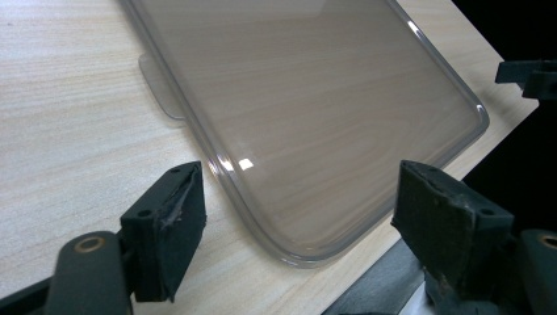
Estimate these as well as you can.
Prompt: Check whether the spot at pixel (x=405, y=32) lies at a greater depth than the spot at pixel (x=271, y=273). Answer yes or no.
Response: Yes

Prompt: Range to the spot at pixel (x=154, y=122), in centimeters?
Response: I'd estimate 14.0 cm.

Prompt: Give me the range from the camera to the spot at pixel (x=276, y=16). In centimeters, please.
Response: Its depth is about 23.1 cm.

